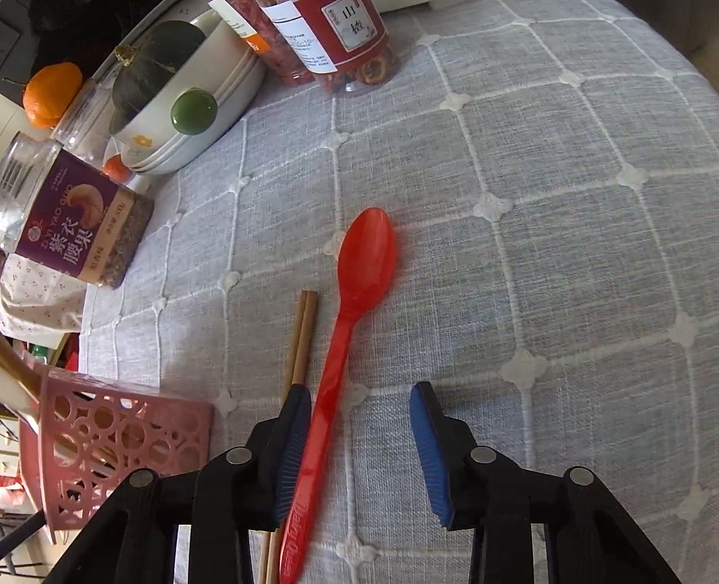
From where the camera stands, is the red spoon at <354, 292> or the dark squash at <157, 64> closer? The red spoon is closest.
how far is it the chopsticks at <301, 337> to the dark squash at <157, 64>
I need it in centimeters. Roughly 24.4 cm.
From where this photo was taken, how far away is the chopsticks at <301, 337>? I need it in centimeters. Roughly 14.6 cm from the viewpoint.
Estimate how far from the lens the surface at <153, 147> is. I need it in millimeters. It's roughly 205 mm from the lens.
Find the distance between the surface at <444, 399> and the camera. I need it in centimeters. Around 11.7 cm.
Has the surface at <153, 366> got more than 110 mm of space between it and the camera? Yes.
